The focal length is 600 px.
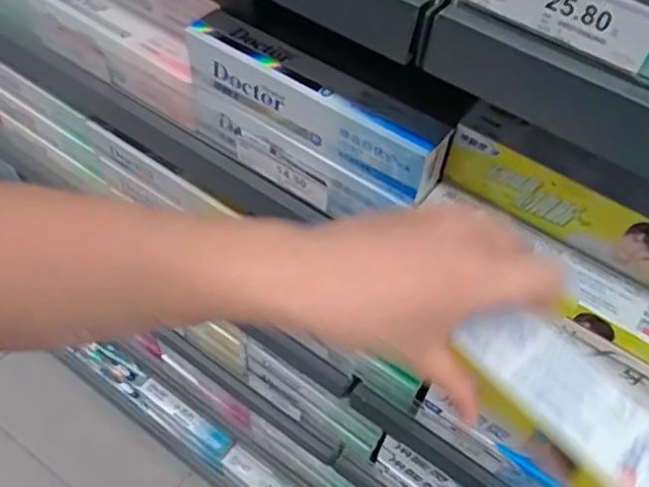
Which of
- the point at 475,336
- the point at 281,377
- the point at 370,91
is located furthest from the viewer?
the point at 281,377

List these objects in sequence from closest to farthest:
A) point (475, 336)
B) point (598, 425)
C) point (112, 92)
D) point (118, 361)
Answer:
point (598, 425)
point (475, 336)
point (112, 92)
point (118, 361)

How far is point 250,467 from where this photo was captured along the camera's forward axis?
1153 mm

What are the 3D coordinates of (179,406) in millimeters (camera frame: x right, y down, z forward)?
(-289, 324, 1199)

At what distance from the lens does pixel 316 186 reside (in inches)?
20.22

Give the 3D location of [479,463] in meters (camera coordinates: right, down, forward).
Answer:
(0.166, 0.235, 0.638)

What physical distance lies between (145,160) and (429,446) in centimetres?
46.5

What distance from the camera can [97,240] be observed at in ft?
1.02

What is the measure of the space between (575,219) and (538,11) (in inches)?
7.04

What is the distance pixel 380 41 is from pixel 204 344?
687mm

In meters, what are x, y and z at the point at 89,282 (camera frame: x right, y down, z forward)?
(-0.124, 0.020, 0.319)

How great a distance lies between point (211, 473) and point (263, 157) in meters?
0.93

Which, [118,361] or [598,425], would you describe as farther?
[118,361]

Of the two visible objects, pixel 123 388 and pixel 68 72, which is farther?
pixel 123 388

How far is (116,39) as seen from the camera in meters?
0.55

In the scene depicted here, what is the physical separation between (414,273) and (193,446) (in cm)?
105.9

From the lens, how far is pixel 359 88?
0.46 meters

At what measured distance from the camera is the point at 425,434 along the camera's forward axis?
681mm

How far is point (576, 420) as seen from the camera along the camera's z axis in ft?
0.97

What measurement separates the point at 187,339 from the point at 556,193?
67.8cm

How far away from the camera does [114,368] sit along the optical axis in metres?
1.29

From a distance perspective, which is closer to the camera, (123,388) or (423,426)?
(423,426)

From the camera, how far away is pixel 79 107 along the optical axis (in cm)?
69.9
